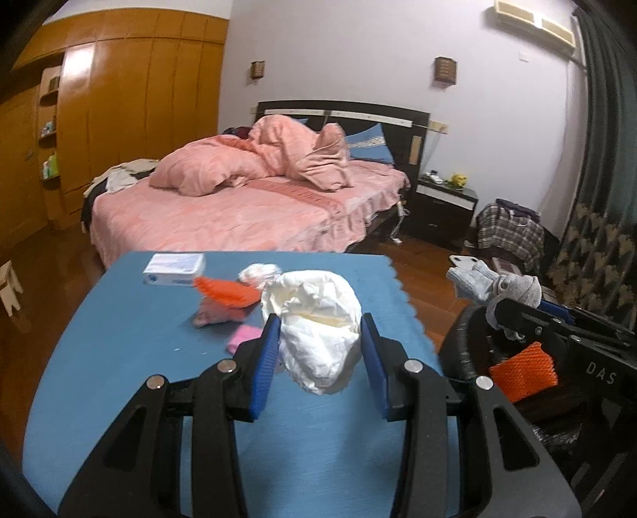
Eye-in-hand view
Q: From the camera, how far is point (x=343, y=157), in m?
A: 1.154 m.
Q: Which is the more faraway one, point (x=283, y=349) or point (x=157, y=230)?
A: Point (x=157, y=230).
Q: Report the depth value at point (x=462, y=76). Measure in m.
A: 1.369 m.
